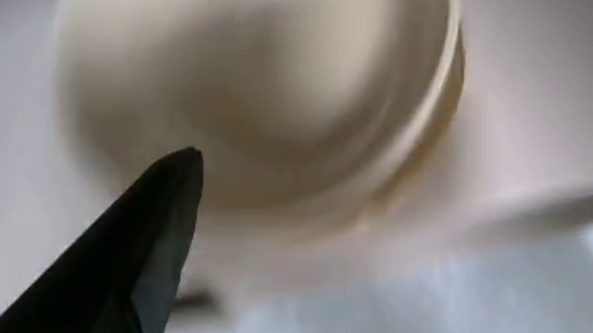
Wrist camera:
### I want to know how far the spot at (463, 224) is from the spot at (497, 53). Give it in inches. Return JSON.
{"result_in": 2.9}

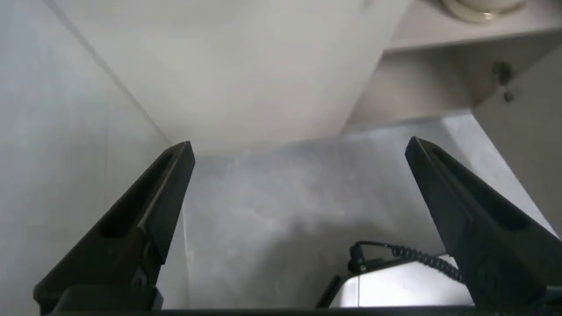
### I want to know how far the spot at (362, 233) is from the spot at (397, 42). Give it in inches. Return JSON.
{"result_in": 18.7}

